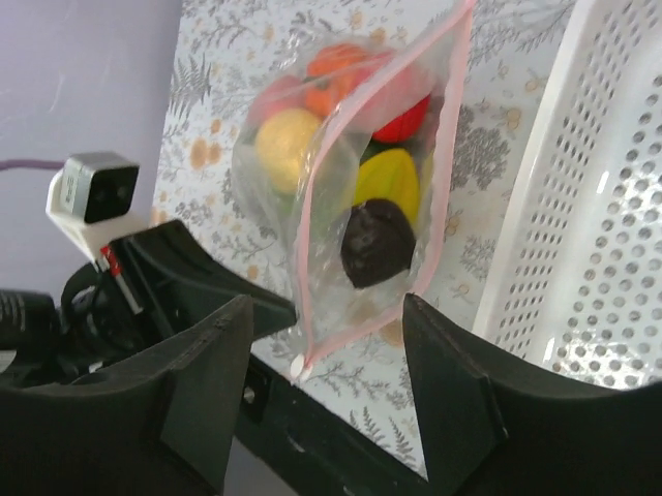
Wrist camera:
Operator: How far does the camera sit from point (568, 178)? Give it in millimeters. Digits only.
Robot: 260
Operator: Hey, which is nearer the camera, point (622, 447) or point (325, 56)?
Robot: point (622, 447)
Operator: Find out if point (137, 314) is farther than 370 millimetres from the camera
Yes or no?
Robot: No
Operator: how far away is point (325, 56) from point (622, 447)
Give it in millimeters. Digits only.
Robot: 395
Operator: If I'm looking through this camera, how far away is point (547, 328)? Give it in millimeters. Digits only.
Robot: 295
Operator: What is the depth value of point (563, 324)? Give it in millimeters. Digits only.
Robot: 291
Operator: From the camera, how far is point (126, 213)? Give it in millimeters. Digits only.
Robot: 294
